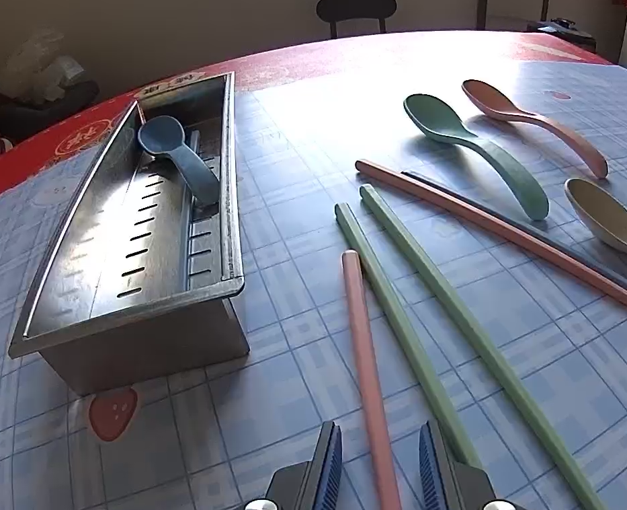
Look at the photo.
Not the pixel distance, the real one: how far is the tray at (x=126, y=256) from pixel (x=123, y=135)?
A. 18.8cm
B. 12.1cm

B

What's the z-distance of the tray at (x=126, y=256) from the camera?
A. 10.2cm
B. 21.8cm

B

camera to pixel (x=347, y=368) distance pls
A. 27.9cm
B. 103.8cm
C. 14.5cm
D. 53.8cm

C

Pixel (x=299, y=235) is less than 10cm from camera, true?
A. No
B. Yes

A

